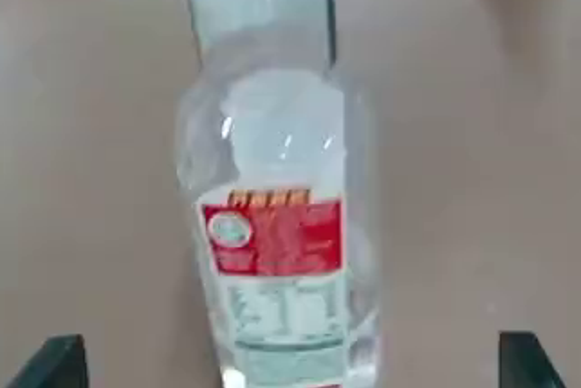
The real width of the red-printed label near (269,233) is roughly 0.039 m.
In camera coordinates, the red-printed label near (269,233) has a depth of 0.206 m.
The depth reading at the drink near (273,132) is 0.195 m.
